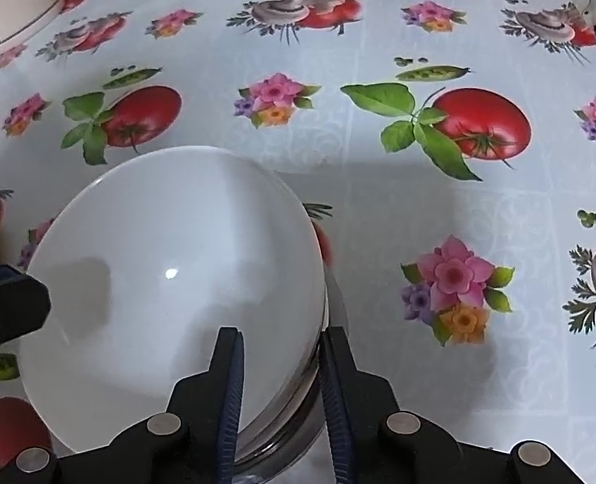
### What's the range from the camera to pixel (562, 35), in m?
~0.299 m

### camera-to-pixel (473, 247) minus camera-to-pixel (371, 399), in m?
~0.125 m

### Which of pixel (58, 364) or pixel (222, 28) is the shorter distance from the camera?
Pixel (58, 364)

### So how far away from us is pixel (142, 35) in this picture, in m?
~0.369 m

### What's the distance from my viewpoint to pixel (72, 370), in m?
~0.140 m

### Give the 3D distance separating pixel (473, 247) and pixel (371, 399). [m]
~0.149 m

